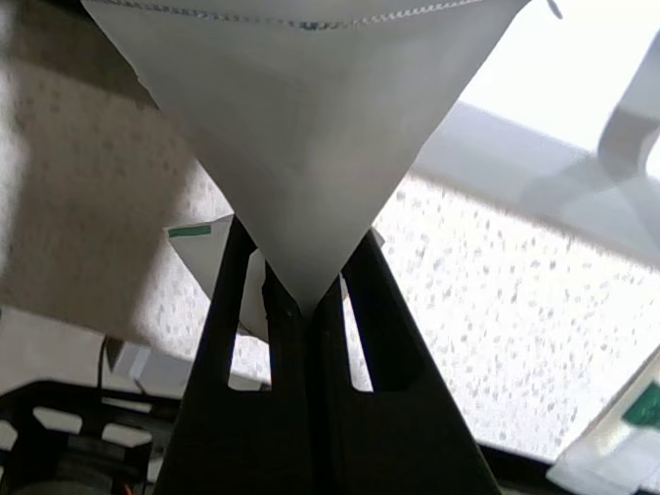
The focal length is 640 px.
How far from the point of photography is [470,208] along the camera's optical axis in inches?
10.99

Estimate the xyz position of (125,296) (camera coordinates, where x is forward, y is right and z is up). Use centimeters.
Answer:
(28.2, -9.4, -2.3)

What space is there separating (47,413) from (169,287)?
0.210 m

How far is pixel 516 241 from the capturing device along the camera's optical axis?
291mm

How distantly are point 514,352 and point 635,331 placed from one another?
0.057 meters

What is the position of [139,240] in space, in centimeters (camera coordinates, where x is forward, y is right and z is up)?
(26.6, -8.2, 0.3)

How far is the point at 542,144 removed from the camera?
1.273 feet

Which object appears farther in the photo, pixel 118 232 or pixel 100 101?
pixel 118 232

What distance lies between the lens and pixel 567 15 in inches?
14.73

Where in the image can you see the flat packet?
(301, 111)

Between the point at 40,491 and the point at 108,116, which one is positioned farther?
the point at 40,491

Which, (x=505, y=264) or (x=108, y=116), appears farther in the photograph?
(x=505, y=264)

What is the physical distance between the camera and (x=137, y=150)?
0.795 feet

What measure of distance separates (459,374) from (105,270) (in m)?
0.181

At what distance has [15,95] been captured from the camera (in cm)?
22.3

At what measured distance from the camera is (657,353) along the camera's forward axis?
337 mm

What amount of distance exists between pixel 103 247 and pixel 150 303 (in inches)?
1.42

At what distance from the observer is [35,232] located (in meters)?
0.257
